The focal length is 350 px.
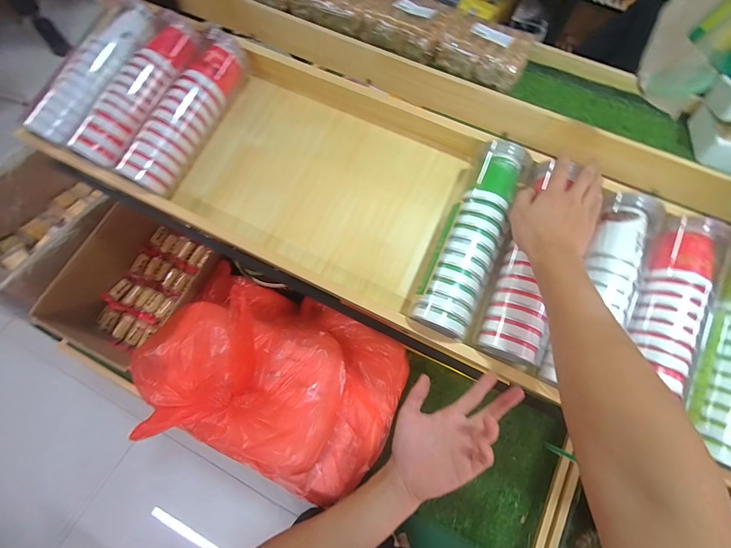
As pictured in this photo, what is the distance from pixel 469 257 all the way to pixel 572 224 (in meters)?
0.13

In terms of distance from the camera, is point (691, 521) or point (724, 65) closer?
point (691, 521)

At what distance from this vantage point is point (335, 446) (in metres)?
0.68

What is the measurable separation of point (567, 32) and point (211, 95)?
251.4 cm

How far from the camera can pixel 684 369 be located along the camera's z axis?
424 millimetres

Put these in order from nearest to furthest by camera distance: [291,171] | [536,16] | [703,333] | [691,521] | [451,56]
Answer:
1. [691,521]
2. [703,333]
3. [291,171]
4. [451,56]
5. [536,16]

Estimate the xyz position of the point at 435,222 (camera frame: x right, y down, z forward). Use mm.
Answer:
(112, -83, 565)

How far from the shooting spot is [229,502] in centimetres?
147.6

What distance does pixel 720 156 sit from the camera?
0.62m

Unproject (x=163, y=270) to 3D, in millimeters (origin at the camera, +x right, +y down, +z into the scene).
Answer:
(-523, -9, 909)

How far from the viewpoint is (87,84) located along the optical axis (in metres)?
0.59

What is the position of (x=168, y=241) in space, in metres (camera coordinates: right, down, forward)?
(-0.514, -0.085, 0.916)

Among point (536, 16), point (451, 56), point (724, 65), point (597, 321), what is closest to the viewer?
point (597, 321)

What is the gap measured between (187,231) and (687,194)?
1.04 meters

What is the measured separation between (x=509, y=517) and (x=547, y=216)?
681mm

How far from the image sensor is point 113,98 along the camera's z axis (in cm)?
55.4

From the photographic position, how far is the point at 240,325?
2.092 feet

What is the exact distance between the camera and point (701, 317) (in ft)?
1.44

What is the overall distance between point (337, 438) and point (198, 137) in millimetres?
597

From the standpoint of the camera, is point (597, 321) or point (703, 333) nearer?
point (597, 321)

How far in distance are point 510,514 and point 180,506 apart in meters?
1.29

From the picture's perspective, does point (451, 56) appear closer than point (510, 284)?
No

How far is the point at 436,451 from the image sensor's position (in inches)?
16.15
